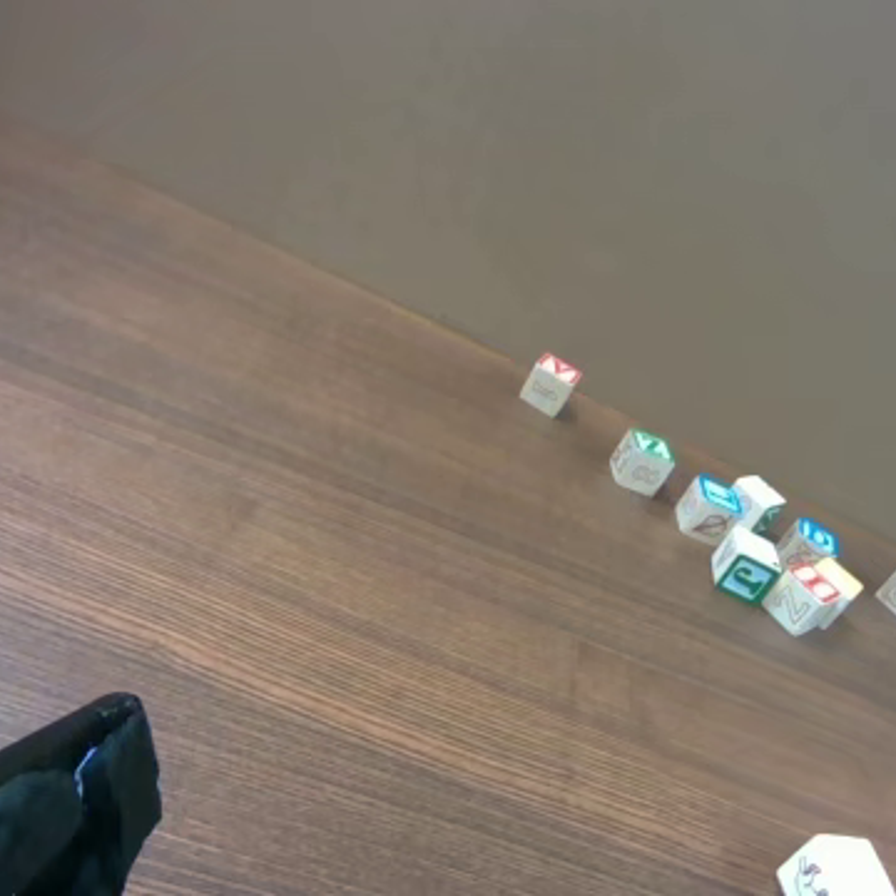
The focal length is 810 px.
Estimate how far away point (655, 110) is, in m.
0.536
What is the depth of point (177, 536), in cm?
32.5
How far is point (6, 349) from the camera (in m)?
0.366
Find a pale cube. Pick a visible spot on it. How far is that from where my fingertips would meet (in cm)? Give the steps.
Where the fingertips would meet: pixel (546, 736), depth ~ 9.5 cm
Pale cube: pixel (708, 506), depth ~ 52.0 cm
Forward = object depth - fingertip depth = 52.0 - 9.5 = 42.5 cm
Right of the fingertips ~ 9.9 cm
Down from the fingertips ~ 0.2 cm
Distance = sqrt(forward**2 + right**2 + down**2) = sqrt(42.5**2 + 9.9**2 + 0.2**2) = 43.6 cm
